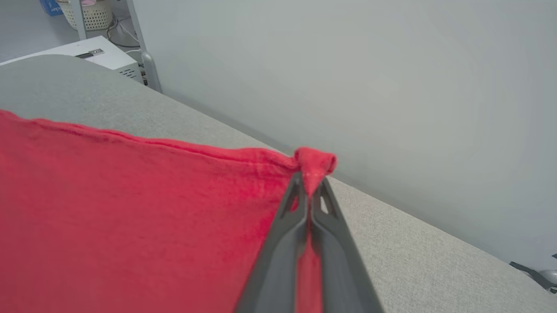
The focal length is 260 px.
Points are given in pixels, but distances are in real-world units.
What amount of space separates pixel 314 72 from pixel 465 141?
11.93 inches

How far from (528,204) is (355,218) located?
345 millimetres

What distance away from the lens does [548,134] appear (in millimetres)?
340

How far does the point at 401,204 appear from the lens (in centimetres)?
58.0

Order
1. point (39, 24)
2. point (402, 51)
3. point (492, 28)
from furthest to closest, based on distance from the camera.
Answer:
point (39, 24)
point (402, 51)
point (492, 28)

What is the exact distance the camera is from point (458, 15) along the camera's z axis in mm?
323

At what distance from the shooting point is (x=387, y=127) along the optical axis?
48.5cm

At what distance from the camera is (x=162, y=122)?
17.46 inches

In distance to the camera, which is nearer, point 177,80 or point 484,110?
point 484,110

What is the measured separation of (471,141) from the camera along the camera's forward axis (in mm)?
411

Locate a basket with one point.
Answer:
(88, 13)

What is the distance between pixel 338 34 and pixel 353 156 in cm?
26.3

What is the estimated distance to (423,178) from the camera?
0.509 metres

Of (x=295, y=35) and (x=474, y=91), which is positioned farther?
(x=295, y=35)

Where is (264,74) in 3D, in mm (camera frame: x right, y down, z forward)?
(-31, -186, 590)

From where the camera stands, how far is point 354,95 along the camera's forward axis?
487 millimetres

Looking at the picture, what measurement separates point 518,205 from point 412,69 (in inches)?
12.79

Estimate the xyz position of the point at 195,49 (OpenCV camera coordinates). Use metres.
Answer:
(-0.214, -0.276, 0.680)
